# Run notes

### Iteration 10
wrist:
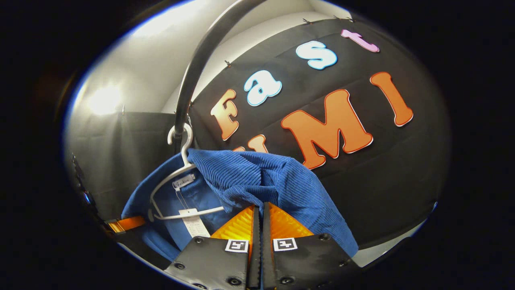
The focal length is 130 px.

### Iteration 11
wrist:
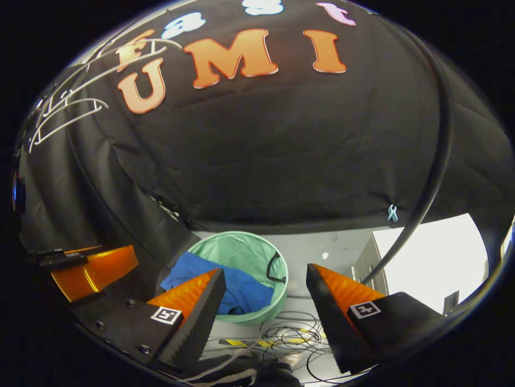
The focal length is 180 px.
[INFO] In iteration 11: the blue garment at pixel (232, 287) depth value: 652 mm
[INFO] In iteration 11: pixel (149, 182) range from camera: 1023 mm
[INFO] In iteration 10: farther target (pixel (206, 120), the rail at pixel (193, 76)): pixel (206, 120)
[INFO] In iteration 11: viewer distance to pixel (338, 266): 996 mm
